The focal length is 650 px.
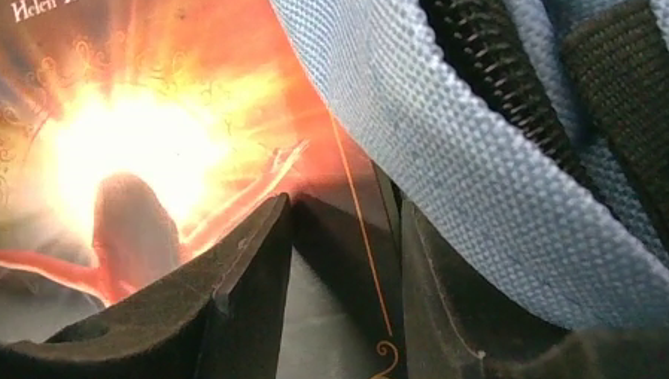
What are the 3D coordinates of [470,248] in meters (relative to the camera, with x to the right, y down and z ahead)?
(0.022, 0.009, 0.105)

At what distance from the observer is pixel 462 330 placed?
0.076 meters

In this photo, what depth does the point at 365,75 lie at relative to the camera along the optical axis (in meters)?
0.111

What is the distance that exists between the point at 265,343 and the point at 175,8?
0.284 feet

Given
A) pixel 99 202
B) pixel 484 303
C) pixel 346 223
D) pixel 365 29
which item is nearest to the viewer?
pixel 484 303

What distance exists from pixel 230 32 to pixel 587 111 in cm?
8.7

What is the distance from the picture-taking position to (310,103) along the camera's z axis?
5.84 inches

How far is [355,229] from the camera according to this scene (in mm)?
150

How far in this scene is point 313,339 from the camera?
0.160 m

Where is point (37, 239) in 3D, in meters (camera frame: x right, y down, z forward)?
(-0.081, 0.013, 0.183)

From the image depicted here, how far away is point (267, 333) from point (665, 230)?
69mm

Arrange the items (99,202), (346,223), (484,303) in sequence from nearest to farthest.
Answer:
(484,303) → (346,223) → (99,202)

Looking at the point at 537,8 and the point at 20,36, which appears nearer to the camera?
the point at 537,8

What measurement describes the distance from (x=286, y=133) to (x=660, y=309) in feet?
0.302

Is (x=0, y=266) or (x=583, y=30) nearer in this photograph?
(x=583, y=30)

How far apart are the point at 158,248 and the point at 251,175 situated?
0.033 metres

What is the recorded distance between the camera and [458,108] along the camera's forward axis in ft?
0.300

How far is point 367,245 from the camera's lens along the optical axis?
15.0cm

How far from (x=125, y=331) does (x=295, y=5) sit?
0.083 meters

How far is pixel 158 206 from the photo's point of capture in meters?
0.168

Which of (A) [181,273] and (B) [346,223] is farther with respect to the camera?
(B) [346,223]

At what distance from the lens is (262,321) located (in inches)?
4.45

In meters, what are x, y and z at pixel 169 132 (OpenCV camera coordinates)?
(-0.041, -0.015, 0.163)
